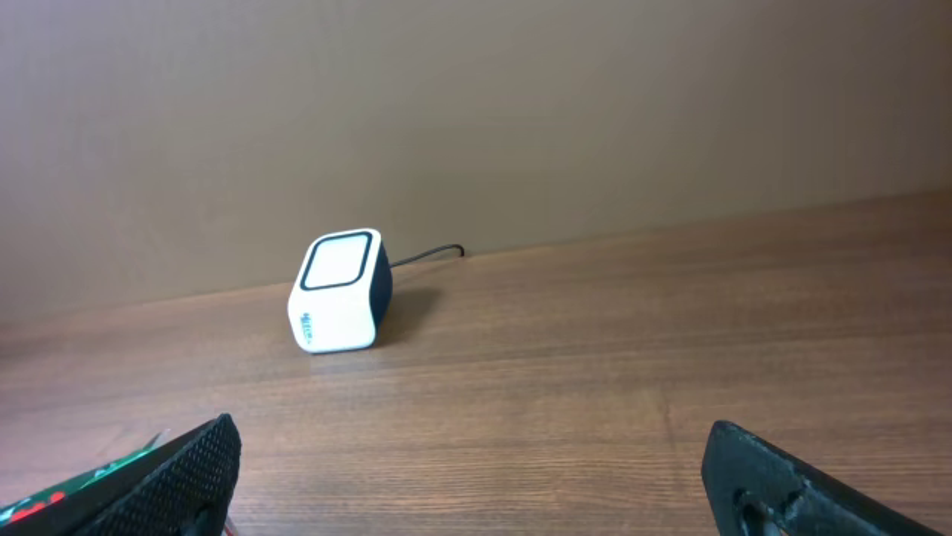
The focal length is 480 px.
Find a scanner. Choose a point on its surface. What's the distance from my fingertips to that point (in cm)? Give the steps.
Where the fingertips would meet: pixel (470, 443), depth: about 9.5 cm
Scanner: pixel (338, 292), depth: about 48.4 cm
Forward = object depth - fingertip depth = 48.4 - 9.5 = 38.9 cm
Right of the fingertips: about -13.3 cm
Down from the fingertips: about -0.9 cm
Total distance = sqrt(forward^2 + right^2 + down^2) = sqrt(38.9^2 + (-13.3)^2 + (-0.9)^2) = 41.1 cm
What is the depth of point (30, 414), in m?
0.518
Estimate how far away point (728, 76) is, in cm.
51.7
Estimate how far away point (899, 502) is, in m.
0.249
